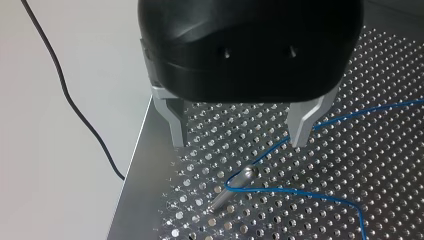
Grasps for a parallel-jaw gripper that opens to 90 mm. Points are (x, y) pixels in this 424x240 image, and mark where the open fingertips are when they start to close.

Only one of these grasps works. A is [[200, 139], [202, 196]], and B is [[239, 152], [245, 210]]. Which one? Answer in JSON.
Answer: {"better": "B", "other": "misses"}

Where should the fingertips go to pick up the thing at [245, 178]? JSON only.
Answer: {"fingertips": [[240, 162], [242, 199]]}

